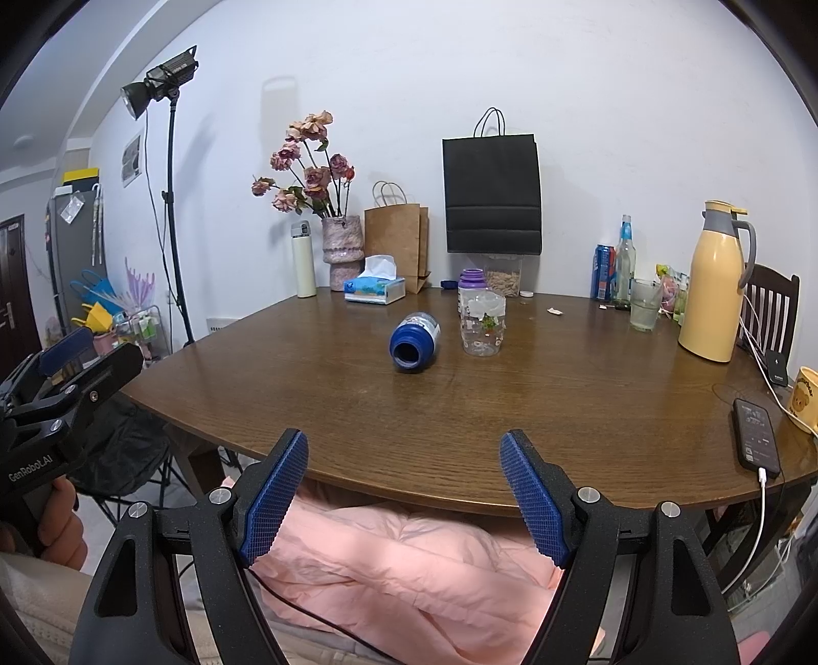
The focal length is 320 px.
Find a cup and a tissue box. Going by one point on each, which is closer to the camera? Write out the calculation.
Cup: pixel (645, 294), depth ≈ 53.0 cm
Tissue box: pixel (362, 289), depth ≈ 79.6 cm
Compare the depths: 53.0 < 79.6
Answer: cup
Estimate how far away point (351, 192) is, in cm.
94.4
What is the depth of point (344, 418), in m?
0.337
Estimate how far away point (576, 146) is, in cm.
67.7
